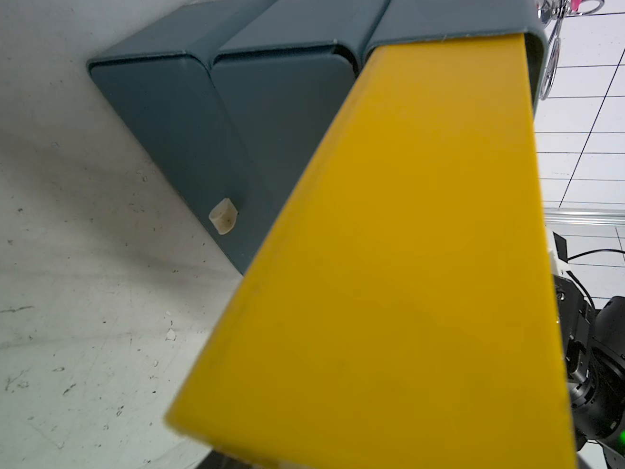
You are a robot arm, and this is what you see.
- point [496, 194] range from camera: 2.6 inches
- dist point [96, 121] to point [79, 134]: 0.5 inches
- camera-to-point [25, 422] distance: 7.3 inches
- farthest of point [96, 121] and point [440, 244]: point [96, 121]
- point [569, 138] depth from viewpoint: 23.2 inches
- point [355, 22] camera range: 5.5 inches
